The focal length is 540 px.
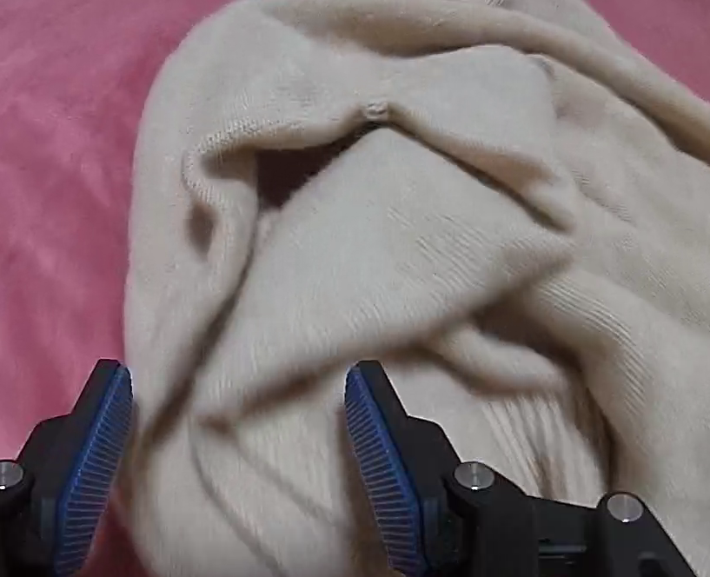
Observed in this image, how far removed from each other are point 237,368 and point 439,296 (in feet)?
0.189

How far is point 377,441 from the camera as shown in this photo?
0.098 metres

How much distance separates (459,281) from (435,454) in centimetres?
6.9

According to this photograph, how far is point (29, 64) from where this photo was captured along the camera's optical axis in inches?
10.67

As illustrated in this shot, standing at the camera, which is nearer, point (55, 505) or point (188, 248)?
point (55, 505)

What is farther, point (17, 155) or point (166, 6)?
point (166, 6)

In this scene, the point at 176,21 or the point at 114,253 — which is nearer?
the point at 114,253

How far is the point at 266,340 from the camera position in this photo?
13.7 cm

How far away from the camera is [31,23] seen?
1.004 feet

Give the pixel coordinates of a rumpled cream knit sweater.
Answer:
(423, 189)

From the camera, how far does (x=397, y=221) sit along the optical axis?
15.8 cm

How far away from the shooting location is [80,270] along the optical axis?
0.626ft

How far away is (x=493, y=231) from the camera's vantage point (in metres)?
0.158

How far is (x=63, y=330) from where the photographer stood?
0.174 meters

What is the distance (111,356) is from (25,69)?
0.222 meters

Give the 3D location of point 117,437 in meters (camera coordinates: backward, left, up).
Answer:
(-0.101, 0.048, -0.032)

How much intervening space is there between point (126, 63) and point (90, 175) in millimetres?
107

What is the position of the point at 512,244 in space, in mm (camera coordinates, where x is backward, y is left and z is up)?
(-157, -48, 12)
